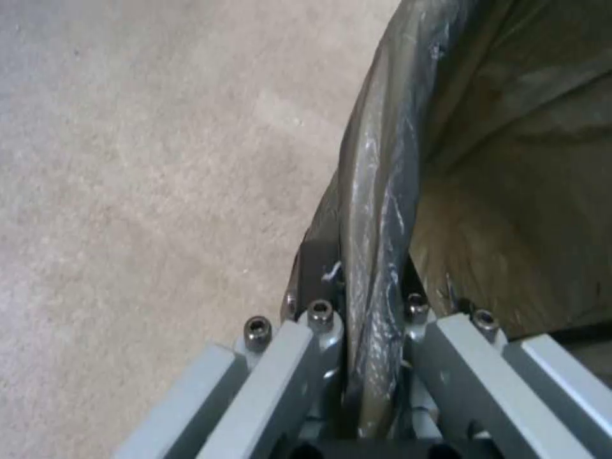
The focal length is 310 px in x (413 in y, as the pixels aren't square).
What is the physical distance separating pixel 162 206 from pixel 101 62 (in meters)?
0.181

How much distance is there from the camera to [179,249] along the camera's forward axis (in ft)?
1.102

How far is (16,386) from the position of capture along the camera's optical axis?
0.859 feet

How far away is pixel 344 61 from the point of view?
51.2 cm

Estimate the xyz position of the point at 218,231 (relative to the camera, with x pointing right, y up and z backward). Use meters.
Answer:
(-0.099, 0.000, -0.355)

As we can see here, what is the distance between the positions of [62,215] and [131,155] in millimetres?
83

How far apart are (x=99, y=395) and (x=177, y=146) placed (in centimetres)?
21.6

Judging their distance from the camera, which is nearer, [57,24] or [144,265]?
[144,265]

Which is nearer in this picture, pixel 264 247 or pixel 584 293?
pixel 584 293

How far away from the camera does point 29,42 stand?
38.0 cm

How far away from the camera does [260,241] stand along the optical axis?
0.365 meters

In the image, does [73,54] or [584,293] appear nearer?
[584,293]

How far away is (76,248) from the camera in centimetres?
31.1

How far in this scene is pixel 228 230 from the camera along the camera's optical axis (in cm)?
35.8

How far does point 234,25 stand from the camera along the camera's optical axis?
478 mm

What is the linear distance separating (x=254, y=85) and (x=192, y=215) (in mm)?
178

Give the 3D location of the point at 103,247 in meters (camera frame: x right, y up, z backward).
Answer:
(-0.207, -0.012, -0.318)

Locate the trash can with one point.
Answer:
[382,190]
